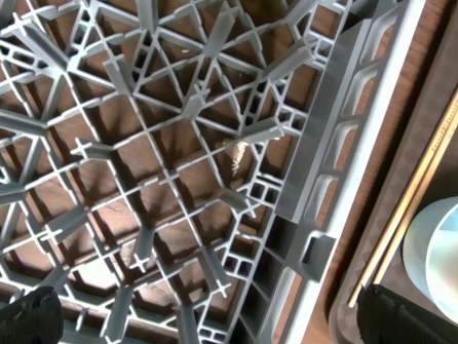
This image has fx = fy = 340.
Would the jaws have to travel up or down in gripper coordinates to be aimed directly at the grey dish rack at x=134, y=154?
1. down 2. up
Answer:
1
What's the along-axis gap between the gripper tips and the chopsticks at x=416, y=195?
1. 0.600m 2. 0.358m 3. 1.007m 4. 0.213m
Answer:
4
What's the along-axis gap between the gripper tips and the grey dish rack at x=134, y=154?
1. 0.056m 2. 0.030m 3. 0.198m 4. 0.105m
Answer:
3
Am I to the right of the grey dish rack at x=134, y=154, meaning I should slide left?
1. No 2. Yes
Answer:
2
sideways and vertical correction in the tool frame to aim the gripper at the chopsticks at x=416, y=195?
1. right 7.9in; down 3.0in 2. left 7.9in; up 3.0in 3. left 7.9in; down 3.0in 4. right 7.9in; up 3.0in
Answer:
1
